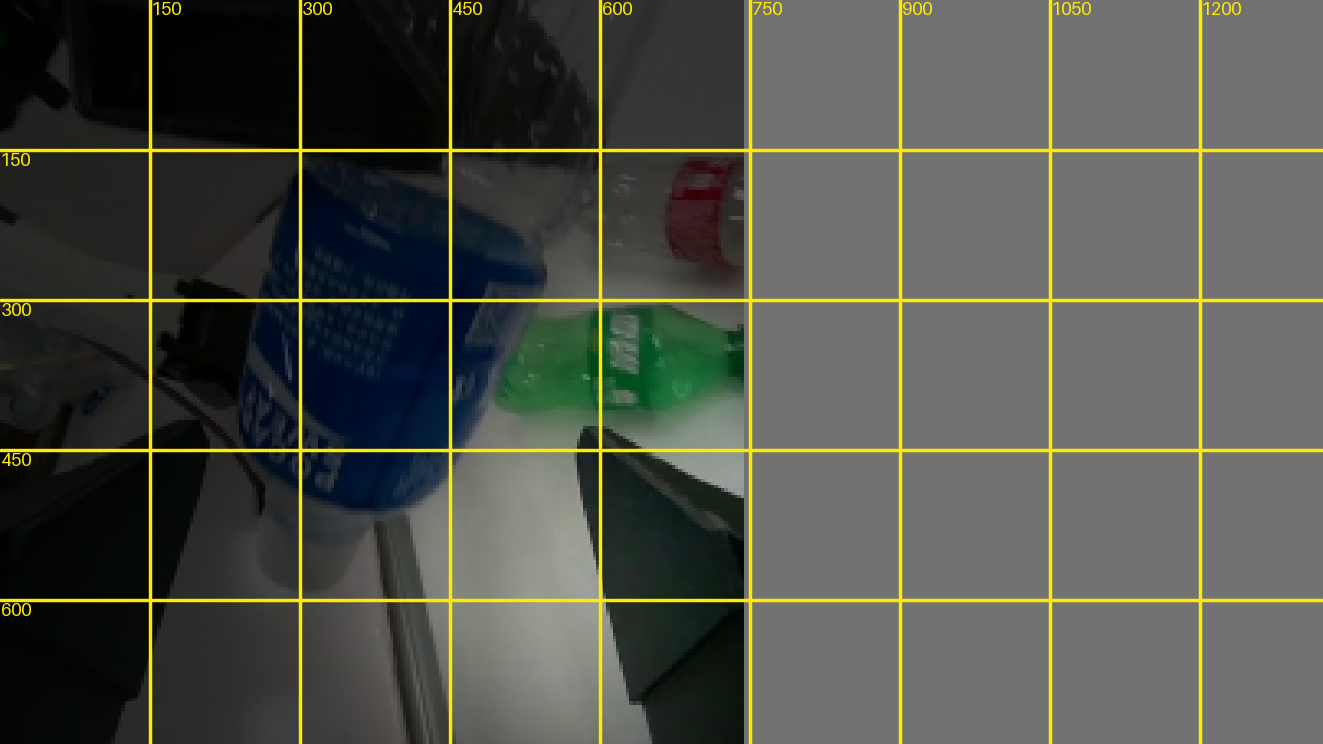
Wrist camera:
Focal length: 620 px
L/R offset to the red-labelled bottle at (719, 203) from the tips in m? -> It comes to 0.169 m to the right.
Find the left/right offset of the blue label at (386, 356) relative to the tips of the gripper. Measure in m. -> From here, 0.001 m to the left.
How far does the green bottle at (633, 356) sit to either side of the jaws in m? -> 0.122 m to the right to line up with the green bottle at (633, 356).
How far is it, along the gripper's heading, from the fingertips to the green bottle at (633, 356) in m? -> 0.139 m.
